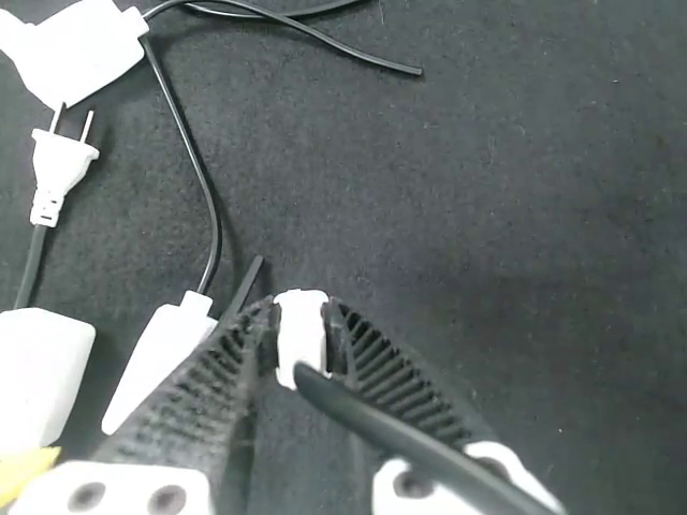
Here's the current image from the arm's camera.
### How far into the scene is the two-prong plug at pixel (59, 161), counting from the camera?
209 millimeters

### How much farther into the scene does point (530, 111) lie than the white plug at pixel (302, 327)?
93 millimeters

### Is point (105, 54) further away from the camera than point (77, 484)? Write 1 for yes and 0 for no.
1

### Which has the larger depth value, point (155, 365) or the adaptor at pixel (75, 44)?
the adaptor at pixel (75, 44)

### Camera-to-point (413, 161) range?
213 millimeters

